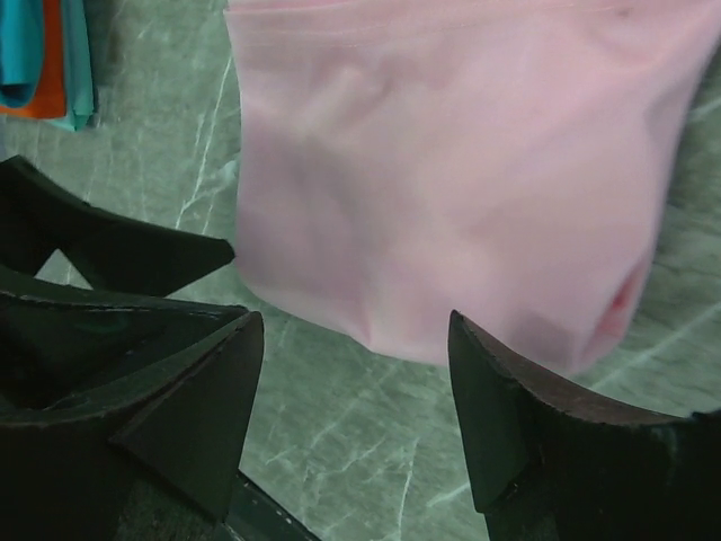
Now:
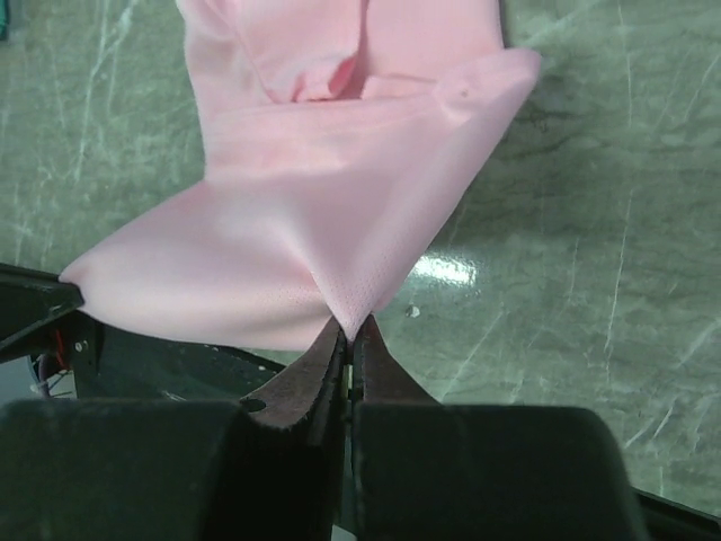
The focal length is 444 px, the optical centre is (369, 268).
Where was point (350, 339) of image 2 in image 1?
on the gripper
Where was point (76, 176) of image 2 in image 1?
hidden
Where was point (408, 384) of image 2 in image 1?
on the gripper
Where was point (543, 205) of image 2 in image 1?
out of view
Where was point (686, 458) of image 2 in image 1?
out of view
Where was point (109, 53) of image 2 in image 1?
[205, 196]
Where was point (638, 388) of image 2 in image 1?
out of view
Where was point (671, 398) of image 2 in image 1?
out of view
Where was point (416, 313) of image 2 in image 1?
out of view
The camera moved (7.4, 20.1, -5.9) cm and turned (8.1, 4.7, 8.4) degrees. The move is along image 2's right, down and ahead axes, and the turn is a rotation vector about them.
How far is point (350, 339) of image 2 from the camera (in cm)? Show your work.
Same point in image 1: it moves with the camera, so can't triangulate
Depth by eye ~ 11.7 cm
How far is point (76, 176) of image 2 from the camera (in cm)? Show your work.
Same point in image 1: hidden, so can't triangulate
Depth by eye ~ 43.8 cm
